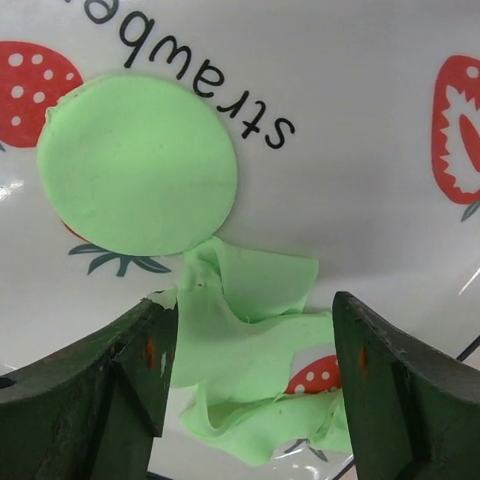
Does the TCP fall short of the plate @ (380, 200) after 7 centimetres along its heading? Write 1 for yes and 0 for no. 0
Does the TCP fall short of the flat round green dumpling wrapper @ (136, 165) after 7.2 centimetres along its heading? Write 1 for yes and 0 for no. 0
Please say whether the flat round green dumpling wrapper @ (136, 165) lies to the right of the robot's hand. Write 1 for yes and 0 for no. 0
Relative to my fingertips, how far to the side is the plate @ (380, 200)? Right 5.0 centimetres.
